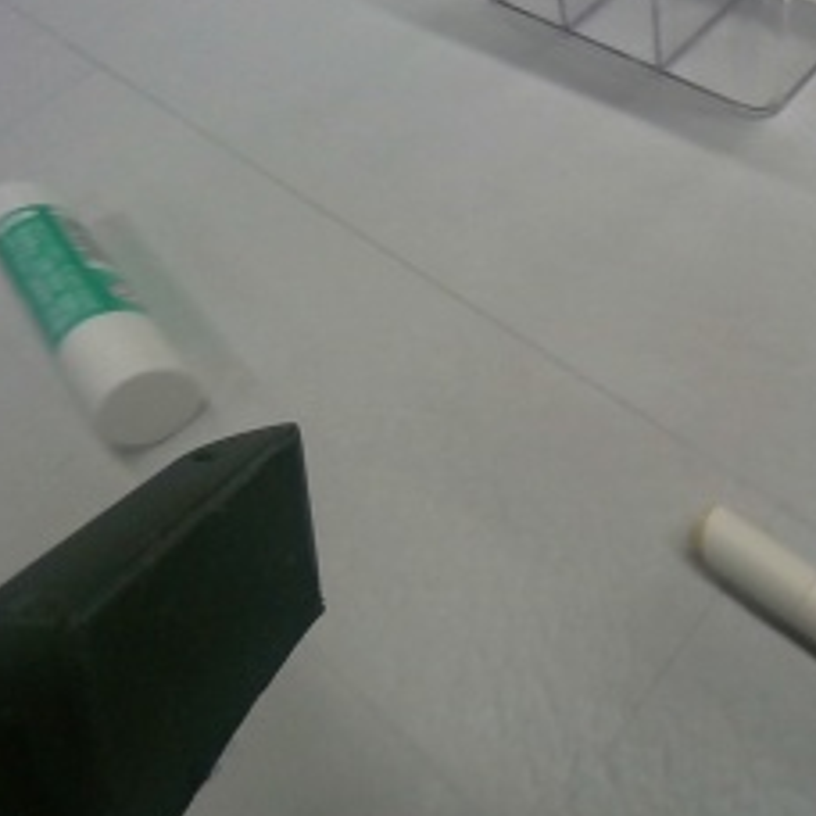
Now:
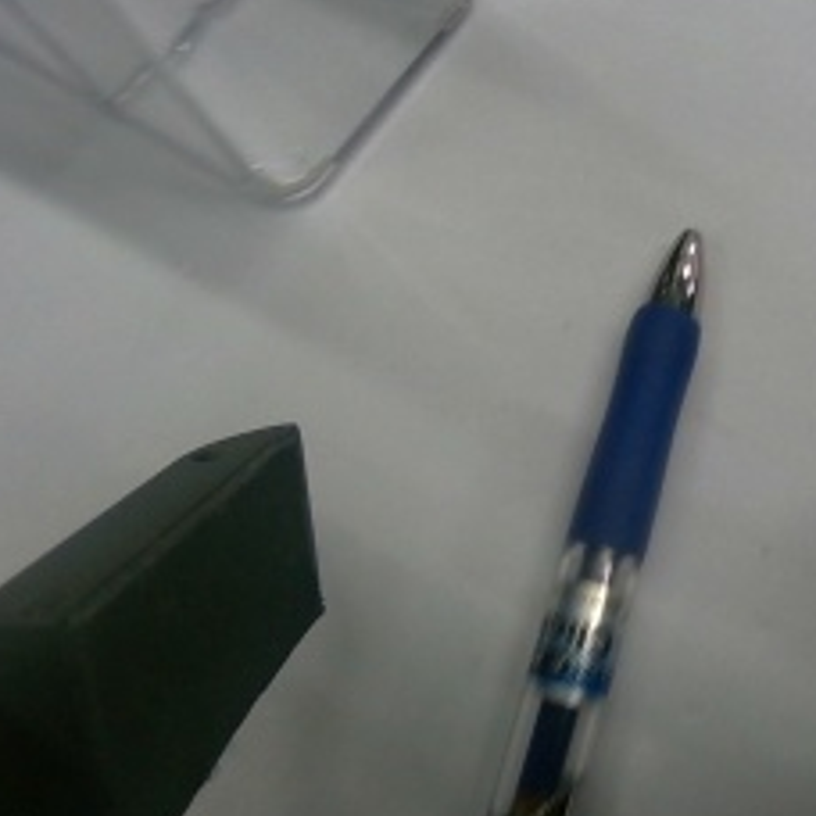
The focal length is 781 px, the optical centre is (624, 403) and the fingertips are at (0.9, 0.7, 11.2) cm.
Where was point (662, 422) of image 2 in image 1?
out of view
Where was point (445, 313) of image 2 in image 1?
out of view
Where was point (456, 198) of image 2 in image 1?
out of view
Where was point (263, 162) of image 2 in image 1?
[742, 97]
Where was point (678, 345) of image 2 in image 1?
out of view
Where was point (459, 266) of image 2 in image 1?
out of view
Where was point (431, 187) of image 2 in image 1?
out of view
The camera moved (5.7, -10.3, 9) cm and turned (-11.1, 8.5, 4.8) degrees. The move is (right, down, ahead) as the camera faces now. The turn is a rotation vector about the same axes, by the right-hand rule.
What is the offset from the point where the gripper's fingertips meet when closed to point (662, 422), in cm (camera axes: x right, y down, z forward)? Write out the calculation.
Match in image 1: out of view, so can't triangulate
Estimated depth ~ 11.9 cm
Right of the camera = (x - centre x) * depth / focal length = (662 - 624) * 11.9 / 781 = 0.6 cm
Down from the camera = (y - centre y) * depth / focal length = (422 - 403) * 11.9 / 781 = 0.3 cm
Offset = (right, down, depth) - fingertips = (0.6, 0.3, 11.9) - (0.9, 0.7, 11.2) = (-0.3, -0.4, 0.7) cm
Between the fingers? maybe
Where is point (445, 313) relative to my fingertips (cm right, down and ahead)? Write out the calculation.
Match in image 1: out of view, so can't triangulate
Estimated depth ~ 13.2 cm
Right of the camera = (x - centre x) * depth / focal length = (445 - 624) * 13.2 / 781 = -3.0 cm
Down from the camera = (y - centre y) * depth / focal length = (313 - 403) * 13.2 / 781 = -1.5 cm
Offset = (right, down, depth) - fingertips = (-3.0, -1.5, 13.2) - (0.9, 0.7, 11.2) = (-3.9, -2.2, 2.0) cm
Between the fingers? no
